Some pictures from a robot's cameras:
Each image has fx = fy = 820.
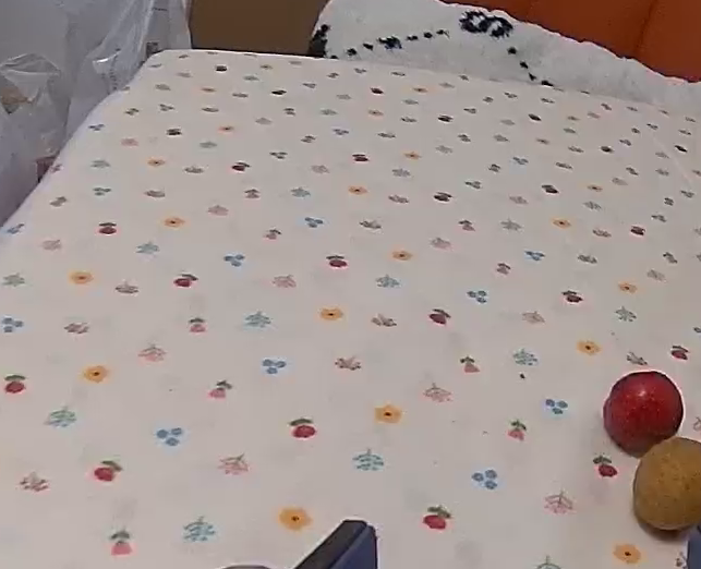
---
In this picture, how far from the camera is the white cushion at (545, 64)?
about 72.0 centimeters
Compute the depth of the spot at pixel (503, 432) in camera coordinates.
about 23.5 centimeters
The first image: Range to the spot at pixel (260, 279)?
about 28.5 centimeters
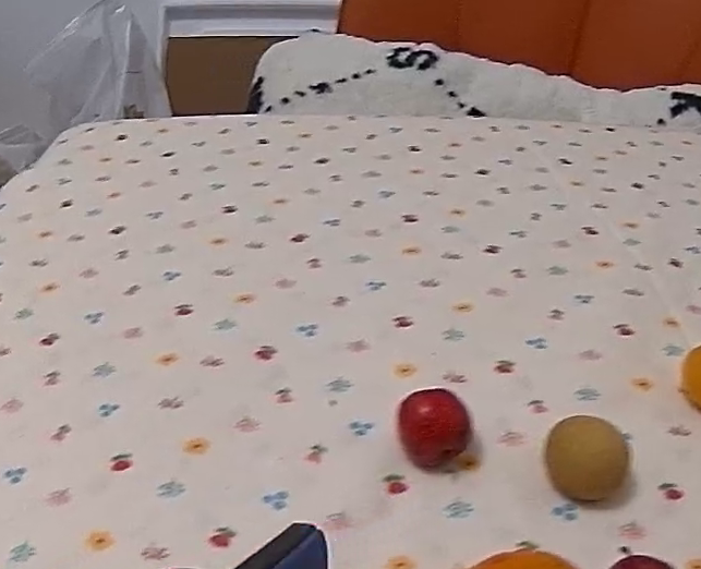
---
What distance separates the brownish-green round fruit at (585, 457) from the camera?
about 22.9 centimeters
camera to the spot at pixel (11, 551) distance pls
about 22.0 centimeters
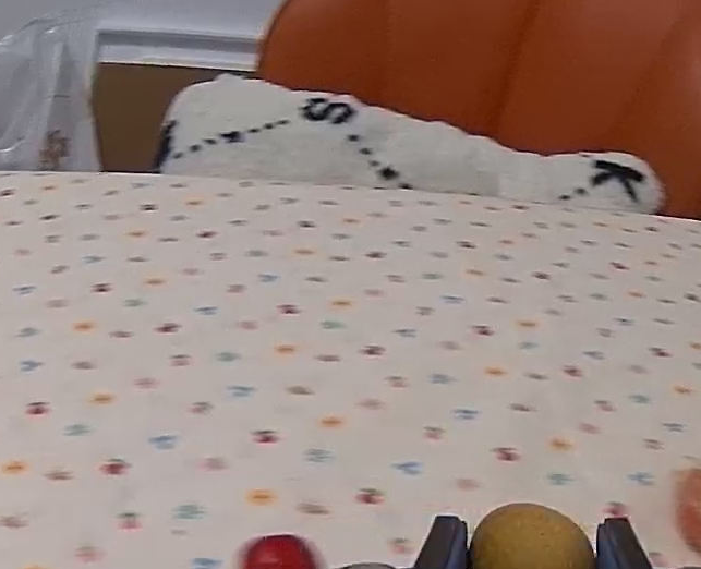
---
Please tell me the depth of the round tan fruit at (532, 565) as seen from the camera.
about 12.9 centimeters
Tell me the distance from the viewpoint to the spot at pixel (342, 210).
about 46.3 centimeters
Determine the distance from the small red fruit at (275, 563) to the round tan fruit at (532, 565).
about 10.5 centimeters
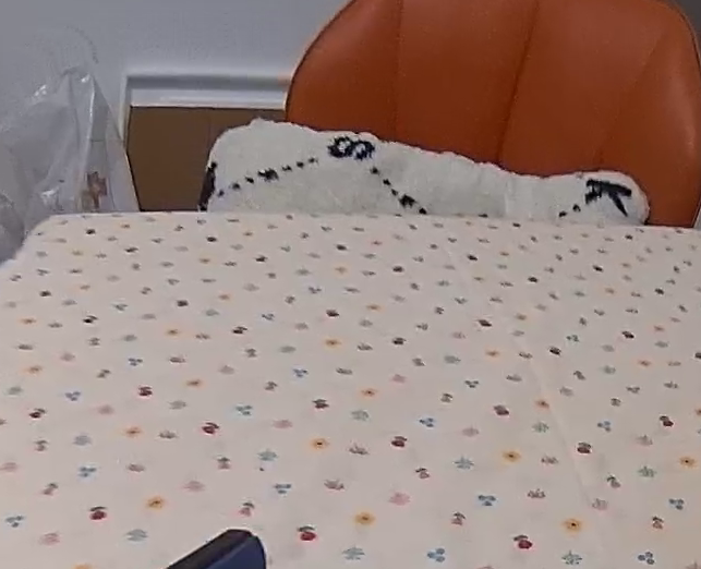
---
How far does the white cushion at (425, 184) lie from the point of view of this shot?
about 83.9 centimeters
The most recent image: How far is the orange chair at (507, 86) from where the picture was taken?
about 90.9 centimeters
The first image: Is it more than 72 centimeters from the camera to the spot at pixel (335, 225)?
no
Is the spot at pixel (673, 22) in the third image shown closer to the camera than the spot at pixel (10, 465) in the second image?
no
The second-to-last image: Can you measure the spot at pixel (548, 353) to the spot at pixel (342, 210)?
about 15.9 centimeters
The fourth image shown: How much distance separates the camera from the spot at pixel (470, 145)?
about 93.0 centimeters
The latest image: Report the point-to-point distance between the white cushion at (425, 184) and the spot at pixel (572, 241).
about 28.1 centimeters
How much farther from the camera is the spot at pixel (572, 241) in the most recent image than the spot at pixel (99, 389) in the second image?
29.8 centimeters
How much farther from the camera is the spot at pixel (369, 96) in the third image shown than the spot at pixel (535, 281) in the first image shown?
51.7 centimeters
